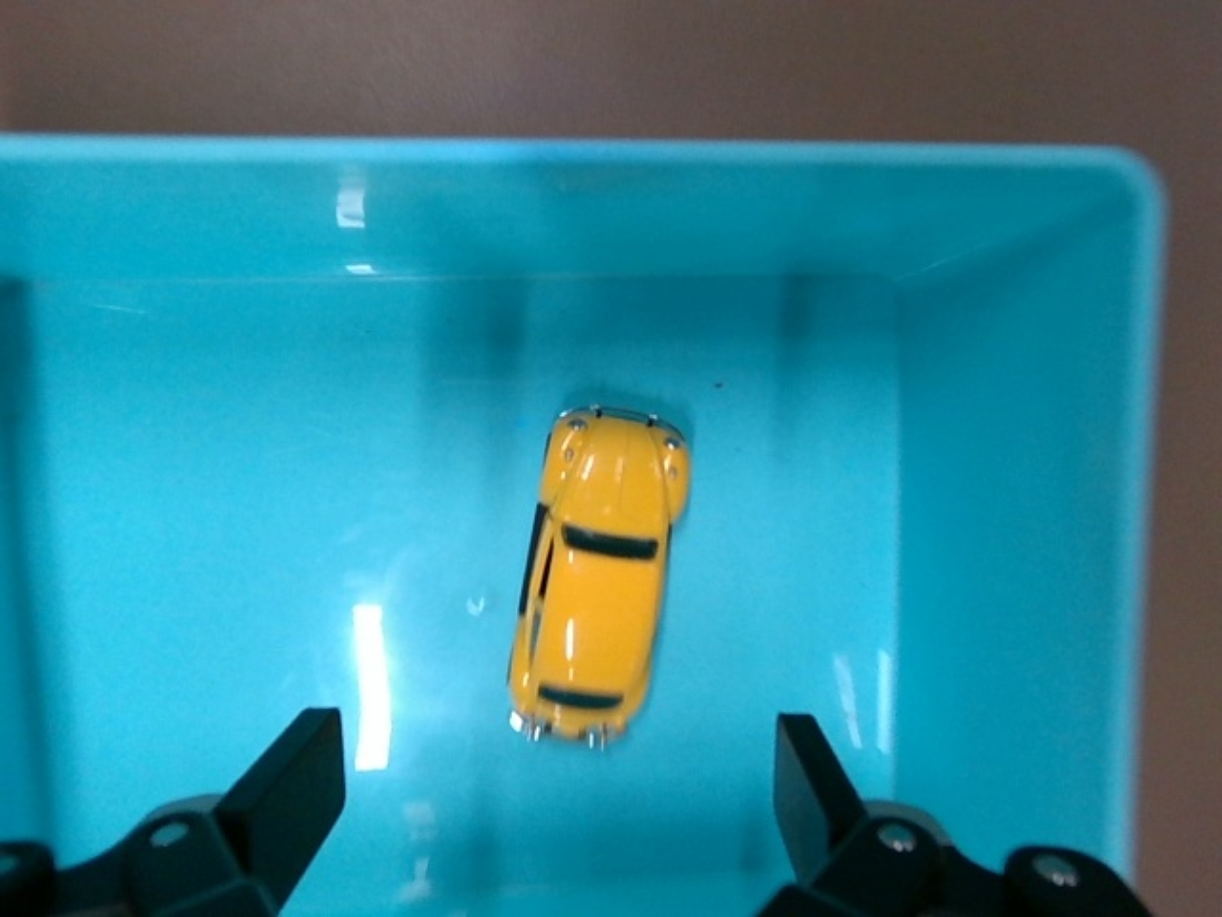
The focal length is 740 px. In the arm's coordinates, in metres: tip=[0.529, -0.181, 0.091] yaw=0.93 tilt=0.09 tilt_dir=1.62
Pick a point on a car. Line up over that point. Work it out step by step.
Car: pixel (598, 572)
Where the gripper would land: (564, 640)
Gap right in the image ~ 0.011 m
Gap up in the image ~ 0.021 m
Image right, in the arm's axes = (cos(yaw), sin(yaw)) = (cos(0.93), sin(0.93)) = (0.598, 0.802)
Image up, in the arm's axes = (-sin(yaw), cos(yaw)) = (-0.802, 0.598)
Move = gap right * image right + gap up * image up = 0.011 * (0.598, 0.802) + 0.021 * (-0.802, 0.598) = (-0.010, 0.021) m
New position = tip + move = (0.529, -0.181) + (-0.010, 0.021) = (0.519, -0.160) m
Length of the move = sqrt((-0.010)**2 + 0.021**2) = 0.023 m
Lined up before the move (within 0.02 m)? 0.023 >= 0.02, so no
